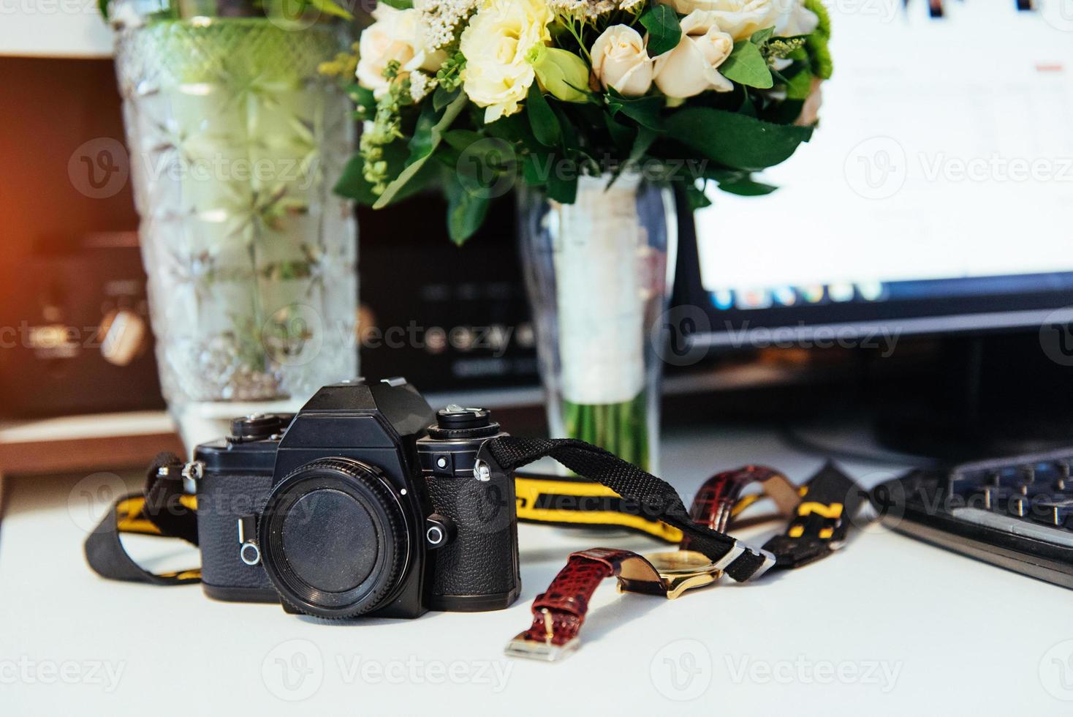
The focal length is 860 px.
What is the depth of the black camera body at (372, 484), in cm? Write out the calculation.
Opposite edges: (185, 486), (514, 486)
Actual size ≈ 16.0 cm
Apparent size = 514 − 185 = 329 px
Depth = focal length × actual size / apparent size = 860 × 16.0 / 329 = 41.8 cm
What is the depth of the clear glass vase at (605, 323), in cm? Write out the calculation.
Opposite edges: (635, 173), (635, 465)
Actual size ≈ 19.0 cm
Apparent size = 465 − 173 = 292 px
Depth = focal length × actual size / apparent size = 860 × 19.0 / 292 = 56.0 cm
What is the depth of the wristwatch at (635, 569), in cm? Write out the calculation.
Opposite edges: (504, 650), (799, 488)
Actual size ≈ 17.4 cm
Apparent size = √((799 − 504)² + (650 − 488)²) = 337 px
Depth = focal length × actual size / apparent size = 860 × 17.4 / 337 = 44.4 cm
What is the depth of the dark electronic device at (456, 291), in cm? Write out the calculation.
Opposite edges: (437, 194), (437, 394)
Actual size ≈ 17.9 cm
Apparent size = 394 − 194 = 200 px
Depth = focal length × actual size / apparent size = 860 × 17.9 / 200 = 77.0 cm
